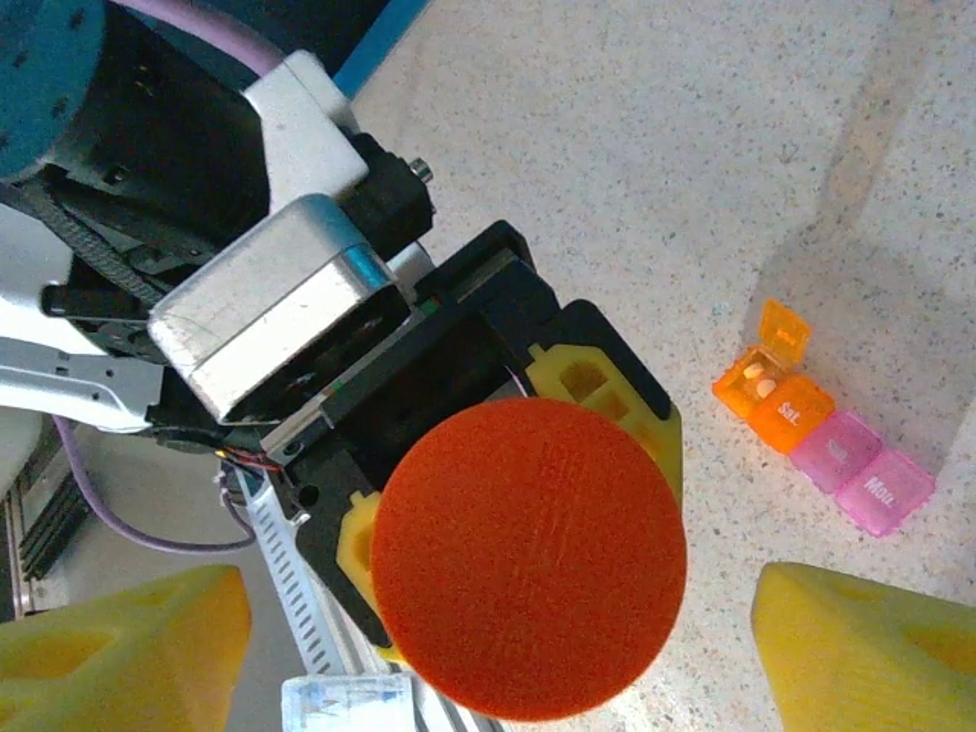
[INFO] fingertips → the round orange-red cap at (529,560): 9 mm.
